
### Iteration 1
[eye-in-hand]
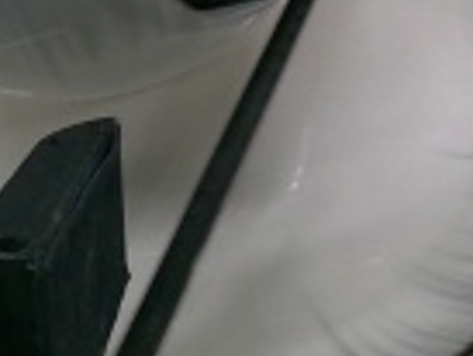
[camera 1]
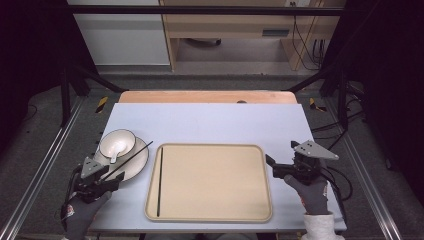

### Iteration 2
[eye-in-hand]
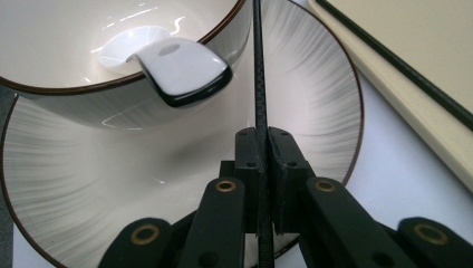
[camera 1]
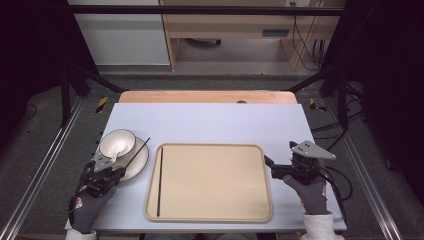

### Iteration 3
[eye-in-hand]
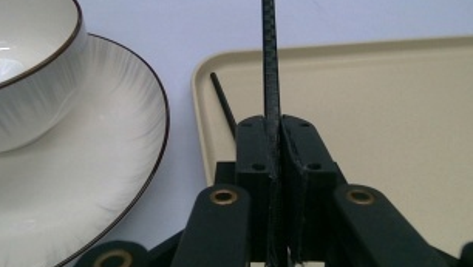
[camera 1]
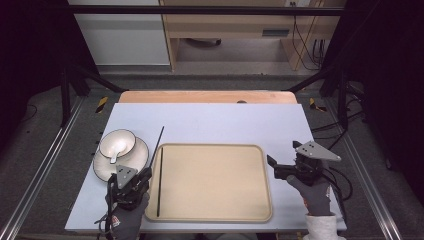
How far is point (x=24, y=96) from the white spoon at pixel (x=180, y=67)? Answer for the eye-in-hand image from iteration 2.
My estimate is 65 millimetres.
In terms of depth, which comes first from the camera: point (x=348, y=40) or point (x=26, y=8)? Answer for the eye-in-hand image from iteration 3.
Point (x=26, y=8) is in front.
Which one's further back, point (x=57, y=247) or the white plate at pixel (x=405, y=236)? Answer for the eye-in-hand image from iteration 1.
The white plate at pixel (x=405, y=236) is further.
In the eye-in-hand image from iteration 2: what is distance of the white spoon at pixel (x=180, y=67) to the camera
About 58 millimetres from the camera.
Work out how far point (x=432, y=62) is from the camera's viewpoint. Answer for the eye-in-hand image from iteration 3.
That's 285 millimetres.
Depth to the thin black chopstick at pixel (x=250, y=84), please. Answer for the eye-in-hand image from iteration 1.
Approximately 138 millimetres.
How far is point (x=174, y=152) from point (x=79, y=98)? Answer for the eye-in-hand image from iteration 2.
Somewhere around 65 millimetres.
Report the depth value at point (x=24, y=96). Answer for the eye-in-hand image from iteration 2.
Roughly 83 millimetres.
